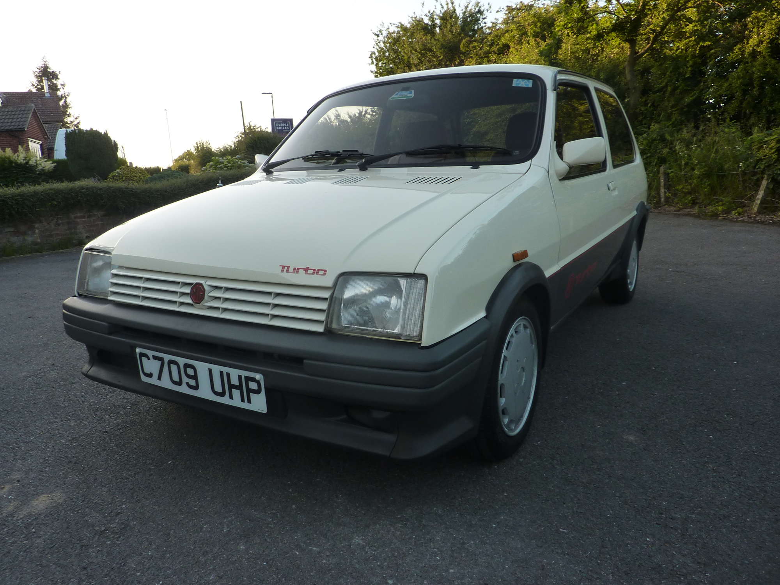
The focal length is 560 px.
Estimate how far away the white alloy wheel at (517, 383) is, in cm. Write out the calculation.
Opposite edges: (524, 316), (512, 436)
True span ≈ 39.0 cm
Span in pixels = √((524 - 512)² + (436 - 316)²) = 121 px
Distance = focal length · true span / span in pixels = 560 · 39.0 / 121 = 180.5 cm
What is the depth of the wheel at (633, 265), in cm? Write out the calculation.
Opposite edges: (635, 240), (631, 297)
True span ≈ 37.6 cm
Span in pixels = √((635 - 631)² + (297 - 240)²) = 57 px
Distance = focal length · true span / span in pixels = 560 · 37.6 / 57 = 369.4 cm
